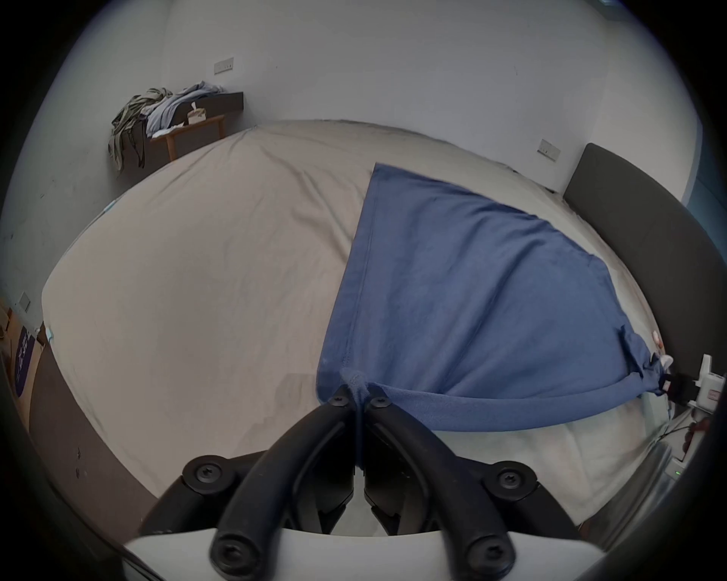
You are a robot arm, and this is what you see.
<question>Check whether the distance from the camera to the surface at (247, 227) exceeds 100 millimetres.</question>
<answer>Yes</answer>
<question>which is deeper the surface at (342, 209) or the surface at (294, 264)</question>
<answer>The surface at (342, 209)</answer>
<question>What is the distance between the camera and the surface at (280, 361)? Roughly is fine.</question>
<answer>~154 millimetres</answer>
